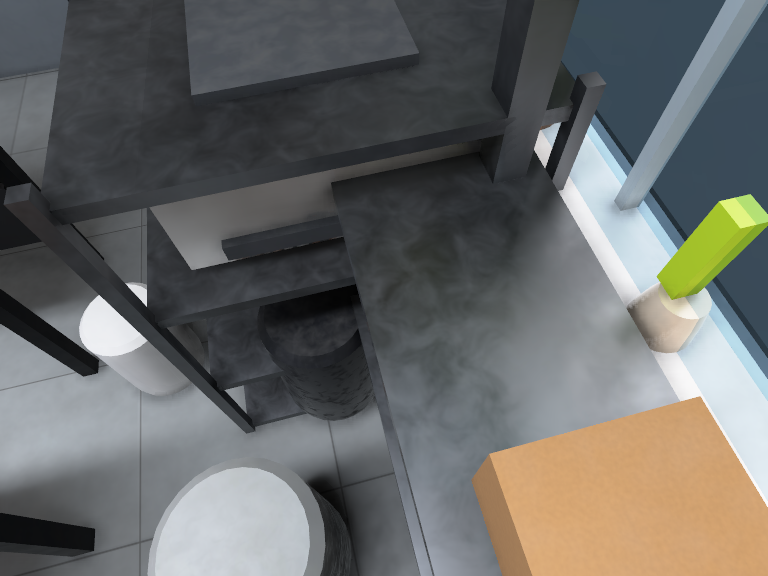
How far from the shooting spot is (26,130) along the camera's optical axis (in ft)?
7.726

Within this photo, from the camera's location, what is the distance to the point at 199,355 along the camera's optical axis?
5.441 feet

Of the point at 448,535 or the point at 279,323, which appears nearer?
the point at 448,535

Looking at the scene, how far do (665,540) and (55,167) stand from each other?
2.821ft

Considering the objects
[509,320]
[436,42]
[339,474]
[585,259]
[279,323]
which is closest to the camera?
[509,320]

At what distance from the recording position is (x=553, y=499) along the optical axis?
0.440m

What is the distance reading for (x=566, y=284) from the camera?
0.739m

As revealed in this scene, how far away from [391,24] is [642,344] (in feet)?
2.106

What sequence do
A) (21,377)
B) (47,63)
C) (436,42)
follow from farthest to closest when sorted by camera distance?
(47,63) > (21,377) > (436,42)

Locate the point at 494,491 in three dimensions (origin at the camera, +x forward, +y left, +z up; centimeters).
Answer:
(47.7, -10.8, -19.8)

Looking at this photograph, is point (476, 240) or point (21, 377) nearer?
point (476, 240)

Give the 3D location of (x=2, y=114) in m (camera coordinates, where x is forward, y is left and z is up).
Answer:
(2.421, 1.884, 0.857)

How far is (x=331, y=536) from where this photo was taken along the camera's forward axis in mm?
1035

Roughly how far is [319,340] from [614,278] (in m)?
0.693

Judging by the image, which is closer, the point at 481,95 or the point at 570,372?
the point at 570,372

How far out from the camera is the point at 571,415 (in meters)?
0.638

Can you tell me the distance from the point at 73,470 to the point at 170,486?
322mm

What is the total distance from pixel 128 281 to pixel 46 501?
0.786 metres

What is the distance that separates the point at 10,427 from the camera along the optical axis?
1612 mm

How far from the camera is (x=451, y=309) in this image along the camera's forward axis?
28.47 inches

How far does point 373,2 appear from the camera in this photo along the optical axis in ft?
2.815

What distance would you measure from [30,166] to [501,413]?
8.126 ft

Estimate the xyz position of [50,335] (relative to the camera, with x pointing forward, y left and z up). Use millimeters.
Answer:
(1475, 1004, -143)
